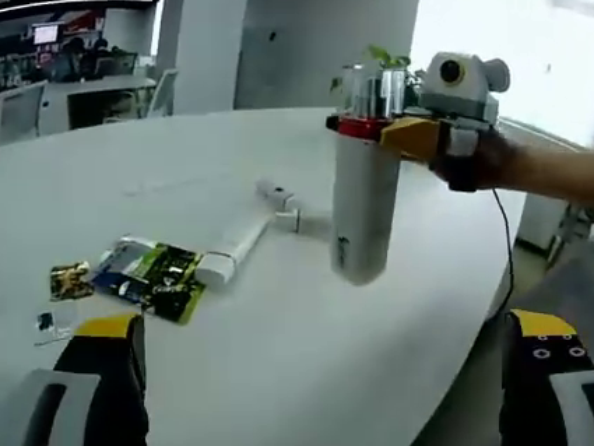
### Distance of point (303, 260) relative to point (288, 221)? I need it in centimeters.
~8.2 cm

### nearer the camera? point (288, 221) or point (160, 312)
point (160, 312)

### Does the gap between the lens and point (303, 260) exceed 30 cm?
yep

### Compare point (87, 147) with point (506, 11): which one is closer to the camera?
point (87, 147)

